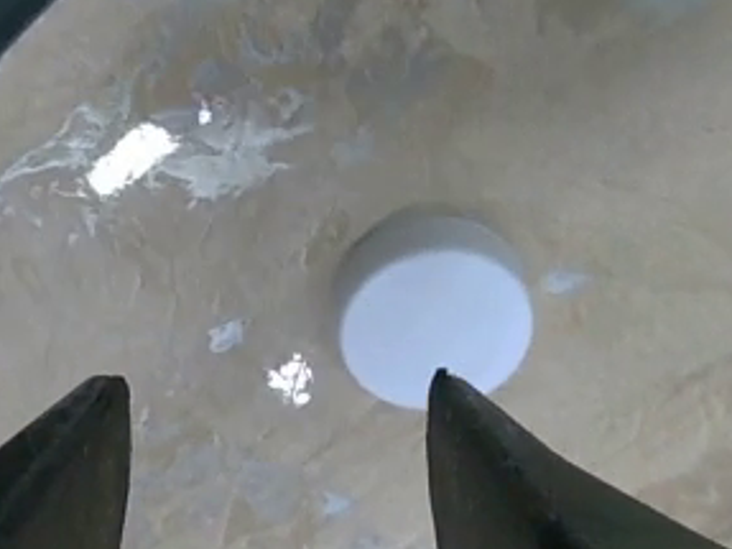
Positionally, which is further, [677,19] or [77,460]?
[677,19]

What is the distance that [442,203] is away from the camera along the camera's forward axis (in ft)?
0.649

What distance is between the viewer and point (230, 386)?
0.713 feet

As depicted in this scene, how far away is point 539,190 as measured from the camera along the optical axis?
0.198 m

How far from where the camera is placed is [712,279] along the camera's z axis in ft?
0.696

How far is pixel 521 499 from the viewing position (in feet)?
0.318

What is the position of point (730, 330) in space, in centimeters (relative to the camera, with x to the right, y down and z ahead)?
(7.7, 1.2, 21.9)

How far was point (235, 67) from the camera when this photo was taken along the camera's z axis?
7.11 inches

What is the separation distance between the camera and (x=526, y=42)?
0.183 meters

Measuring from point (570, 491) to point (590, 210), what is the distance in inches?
4.33

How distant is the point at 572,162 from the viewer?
7.70 inches

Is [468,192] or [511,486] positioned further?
[468,192]

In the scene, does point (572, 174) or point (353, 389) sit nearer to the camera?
point (572, 174)

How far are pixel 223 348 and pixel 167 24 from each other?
70 mm

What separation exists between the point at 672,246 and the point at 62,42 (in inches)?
4.92

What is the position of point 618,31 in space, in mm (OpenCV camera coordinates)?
(45, -43, 183)

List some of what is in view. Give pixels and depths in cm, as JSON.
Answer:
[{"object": "white cap", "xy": [434, 307], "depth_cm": 20.3}]

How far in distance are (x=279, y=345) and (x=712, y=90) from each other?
98mm
